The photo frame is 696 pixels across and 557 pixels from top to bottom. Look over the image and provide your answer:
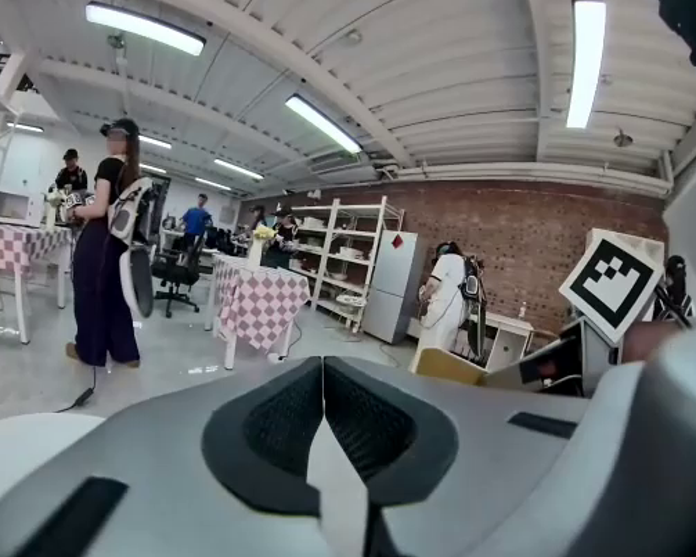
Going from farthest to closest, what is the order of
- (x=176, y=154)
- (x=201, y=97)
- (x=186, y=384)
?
1. (x=176, y=154)
2. (x=201, y=97)
3. (x=186, y=384)

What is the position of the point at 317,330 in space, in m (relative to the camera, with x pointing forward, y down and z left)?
(2.653, 0.680, 0.387)

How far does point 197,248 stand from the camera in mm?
1960

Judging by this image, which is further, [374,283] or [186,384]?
[374,283]

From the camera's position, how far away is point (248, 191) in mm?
4833

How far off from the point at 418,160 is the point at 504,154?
4.305 ft

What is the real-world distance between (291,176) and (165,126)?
9.988 feet

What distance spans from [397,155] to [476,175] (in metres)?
1.149

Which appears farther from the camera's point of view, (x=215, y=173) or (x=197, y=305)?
(x=215, y=173)

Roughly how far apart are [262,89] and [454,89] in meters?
2.266

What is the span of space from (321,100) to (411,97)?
110.4cm

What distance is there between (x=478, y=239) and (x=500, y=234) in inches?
11.47

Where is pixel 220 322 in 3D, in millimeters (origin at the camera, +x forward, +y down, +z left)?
(1209, 302, 827)

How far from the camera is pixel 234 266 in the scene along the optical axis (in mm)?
1328

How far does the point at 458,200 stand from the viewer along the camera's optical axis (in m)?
2.722

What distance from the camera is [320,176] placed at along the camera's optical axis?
3976 mm

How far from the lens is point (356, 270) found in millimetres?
3585

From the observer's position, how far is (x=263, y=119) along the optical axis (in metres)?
2.562

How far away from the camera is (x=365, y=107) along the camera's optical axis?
2059 mm

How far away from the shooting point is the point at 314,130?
109.58 inches

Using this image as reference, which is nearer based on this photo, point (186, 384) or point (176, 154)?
point (186, 384)

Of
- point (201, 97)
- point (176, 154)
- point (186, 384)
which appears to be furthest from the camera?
point (176, 154)

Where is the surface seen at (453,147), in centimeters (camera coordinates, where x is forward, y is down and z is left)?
(248.5, -180.5, -153.5)
